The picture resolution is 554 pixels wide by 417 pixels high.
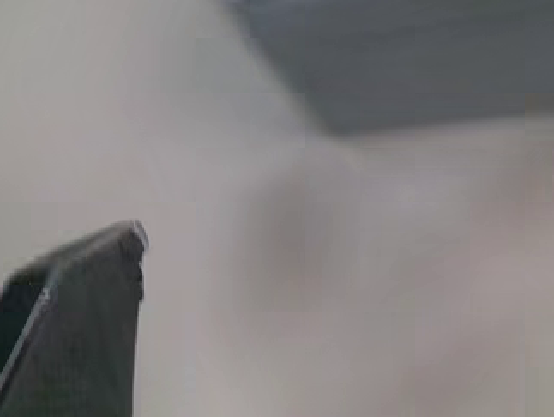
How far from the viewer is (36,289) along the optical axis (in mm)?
75

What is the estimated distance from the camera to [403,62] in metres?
0.118

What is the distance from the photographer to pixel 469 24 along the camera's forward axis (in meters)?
0.106

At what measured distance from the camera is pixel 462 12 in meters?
0.102

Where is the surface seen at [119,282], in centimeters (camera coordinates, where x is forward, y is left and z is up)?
(9.8, 2.2, -1.0)

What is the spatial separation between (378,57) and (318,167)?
0.038 m

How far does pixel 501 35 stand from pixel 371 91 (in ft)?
0.092

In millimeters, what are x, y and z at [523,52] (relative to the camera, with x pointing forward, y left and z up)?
(113, -43, 27)

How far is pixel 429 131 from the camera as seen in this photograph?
14.3 cm

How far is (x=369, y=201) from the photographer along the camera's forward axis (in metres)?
0.143

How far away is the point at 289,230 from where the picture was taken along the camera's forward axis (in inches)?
5.77

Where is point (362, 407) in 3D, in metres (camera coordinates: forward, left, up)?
(0.130, -0.017, -0.038)

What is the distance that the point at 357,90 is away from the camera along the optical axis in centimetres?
12.7

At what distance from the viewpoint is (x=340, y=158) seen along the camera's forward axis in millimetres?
148
